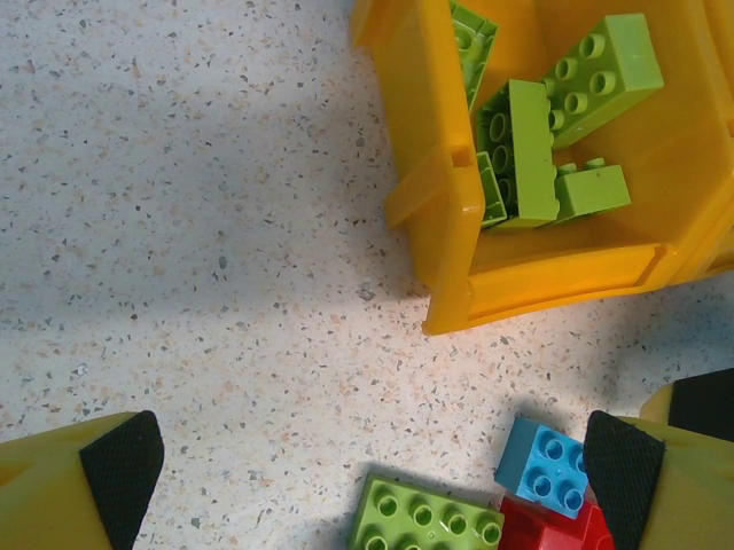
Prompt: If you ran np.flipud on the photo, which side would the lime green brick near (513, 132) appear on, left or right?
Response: Right.

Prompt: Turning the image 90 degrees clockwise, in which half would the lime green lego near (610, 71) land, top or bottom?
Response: Bottom.

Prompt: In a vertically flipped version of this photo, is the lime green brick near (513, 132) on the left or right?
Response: Right.

